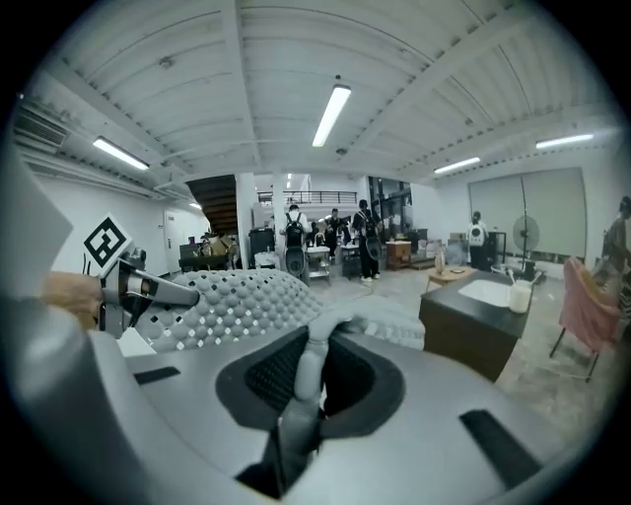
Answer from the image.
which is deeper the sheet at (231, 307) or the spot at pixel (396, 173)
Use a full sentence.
Of the pair the sheet at (231, 307) and the spot at pixel (396, 173), the one farther out is the spot at pixel (396, 173).
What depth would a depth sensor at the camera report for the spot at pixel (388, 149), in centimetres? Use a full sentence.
From the viewpoint of this photo, the spot at pixel (388, 149) is 270 centimeters away.
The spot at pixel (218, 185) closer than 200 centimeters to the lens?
No.
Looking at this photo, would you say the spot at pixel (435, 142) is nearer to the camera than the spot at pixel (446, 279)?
No.
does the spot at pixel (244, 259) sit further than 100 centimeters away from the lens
Yes.
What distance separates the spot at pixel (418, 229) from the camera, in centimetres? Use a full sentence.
The range from the camera to the spot at pixel (418, 229) is 482 centimeters.
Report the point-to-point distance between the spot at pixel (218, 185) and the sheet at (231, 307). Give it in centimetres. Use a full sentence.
The estimated distance from the sheet at (231, 307) to the spot at pixel (218, 185) is 427 centimeters.
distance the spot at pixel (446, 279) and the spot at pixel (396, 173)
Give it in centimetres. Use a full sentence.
The vector from the spot at pixel (446, 279) to the spot at pixel (396, 173) has a length of 349 centimeters.
